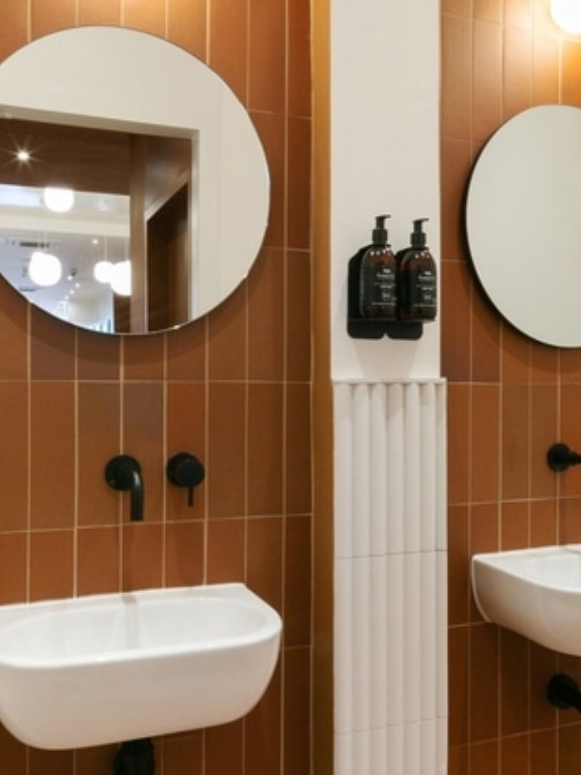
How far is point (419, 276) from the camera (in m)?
1.77
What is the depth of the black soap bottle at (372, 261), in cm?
175.0
